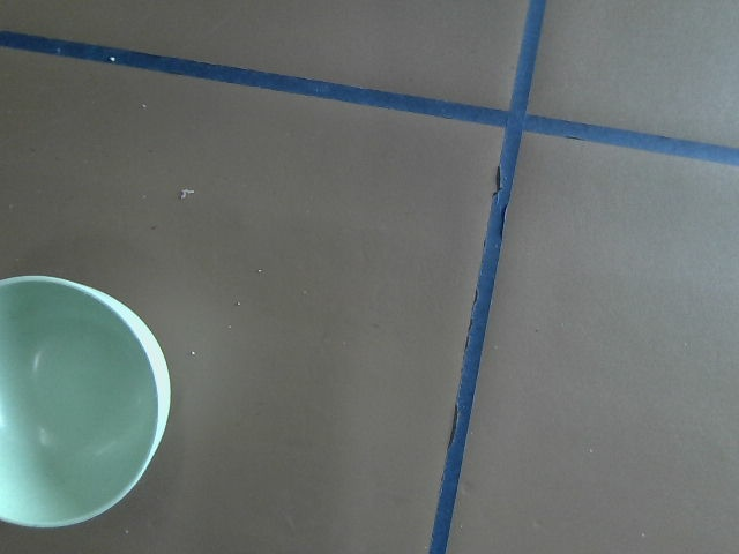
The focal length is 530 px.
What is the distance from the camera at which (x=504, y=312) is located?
1.077 ft

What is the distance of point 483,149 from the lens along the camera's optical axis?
32.5 centimetres

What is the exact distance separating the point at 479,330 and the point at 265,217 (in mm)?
150

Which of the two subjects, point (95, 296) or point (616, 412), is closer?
point (95, 296)

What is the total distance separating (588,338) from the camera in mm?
327

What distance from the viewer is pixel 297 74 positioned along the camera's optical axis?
328 mm

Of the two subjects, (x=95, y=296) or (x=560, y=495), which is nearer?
(x=95, y=296)

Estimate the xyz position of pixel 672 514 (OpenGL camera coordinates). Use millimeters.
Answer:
(186, -148, -328)

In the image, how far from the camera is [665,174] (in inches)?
12.69

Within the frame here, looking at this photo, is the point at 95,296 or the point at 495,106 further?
the point at 495,106

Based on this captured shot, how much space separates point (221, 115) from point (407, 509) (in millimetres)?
271

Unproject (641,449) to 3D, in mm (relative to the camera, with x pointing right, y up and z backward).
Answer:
(166, -107, -328)

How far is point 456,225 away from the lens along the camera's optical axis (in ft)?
1.074

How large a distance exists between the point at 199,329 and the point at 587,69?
28.6 cm

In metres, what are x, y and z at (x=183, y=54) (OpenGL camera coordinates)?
(-0.116, 0.136, -0.330)

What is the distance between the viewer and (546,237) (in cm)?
32.6

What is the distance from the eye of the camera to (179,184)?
33.2cm

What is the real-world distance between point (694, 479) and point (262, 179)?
324 millimetres

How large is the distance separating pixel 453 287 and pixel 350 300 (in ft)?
0.210

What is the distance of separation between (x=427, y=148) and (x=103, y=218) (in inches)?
8.15

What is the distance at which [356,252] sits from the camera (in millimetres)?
330
